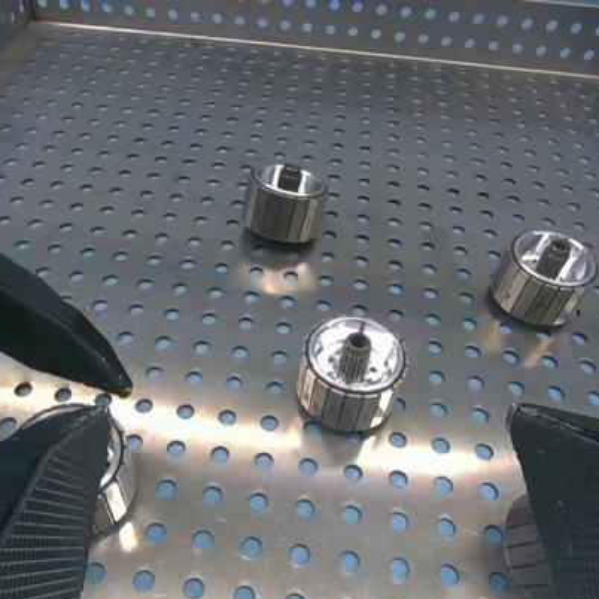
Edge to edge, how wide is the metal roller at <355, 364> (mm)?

roughly 34mm

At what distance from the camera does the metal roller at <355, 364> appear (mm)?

roughly 205mm

